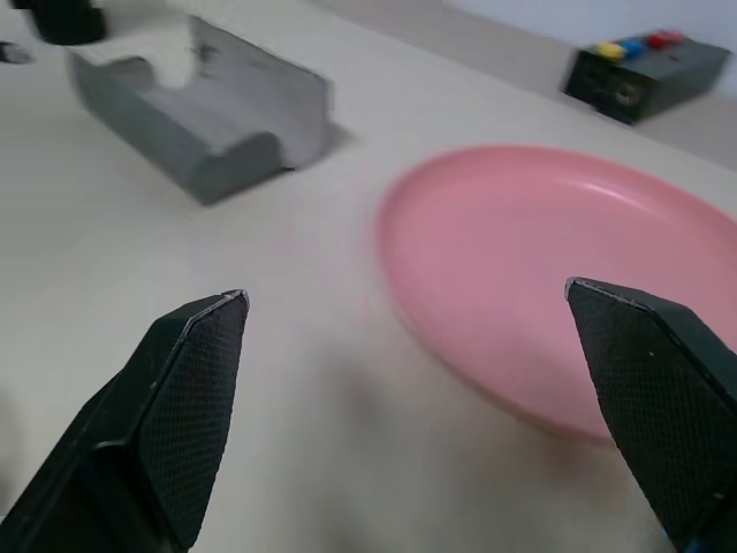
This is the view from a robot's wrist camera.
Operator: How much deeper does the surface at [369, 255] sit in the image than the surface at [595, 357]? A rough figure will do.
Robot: 148 millimetres
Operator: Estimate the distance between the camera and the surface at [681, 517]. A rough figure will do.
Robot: 67 millimetres
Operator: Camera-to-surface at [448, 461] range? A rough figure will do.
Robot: 160 millimetres
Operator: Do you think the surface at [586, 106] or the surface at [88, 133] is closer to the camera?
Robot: the surface at [88, 133]
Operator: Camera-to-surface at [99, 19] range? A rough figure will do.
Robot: 431 millimetres
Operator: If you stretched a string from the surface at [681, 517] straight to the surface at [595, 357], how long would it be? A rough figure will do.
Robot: 31 millimetres
